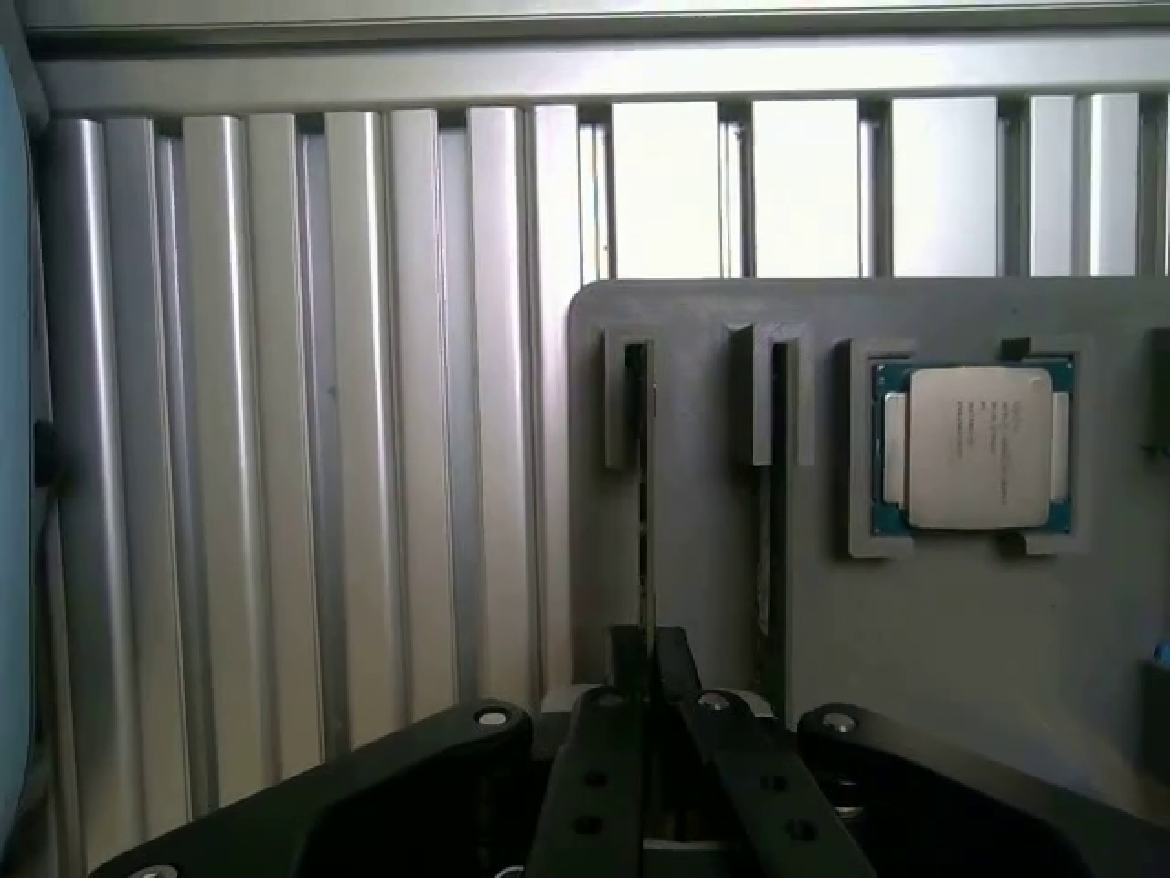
The physical width of the processor chip near (x=977, y=452) comes out to 3.8 centimeters.
Looking through the camera, the processor chip near (x=977, y=452) is about 18.4 centimeters away.
